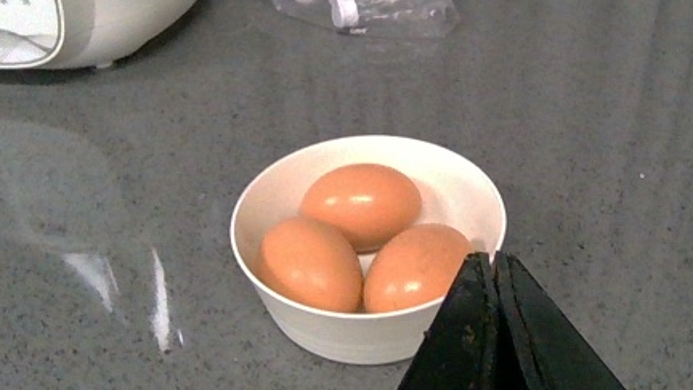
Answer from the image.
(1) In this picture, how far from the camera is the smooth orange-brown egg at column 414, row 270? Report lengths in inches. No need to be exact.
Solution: 10 in
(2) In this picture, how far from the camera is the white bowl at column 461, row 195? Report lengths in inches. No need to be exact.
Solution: 12 in
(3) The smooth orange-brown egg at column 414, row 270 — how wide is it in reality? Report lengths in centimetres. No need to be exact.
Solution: 5 cm
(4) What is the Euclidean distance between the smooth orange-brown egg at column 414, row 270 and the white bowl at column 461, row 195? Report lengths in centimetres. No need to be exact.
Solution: 7 cm
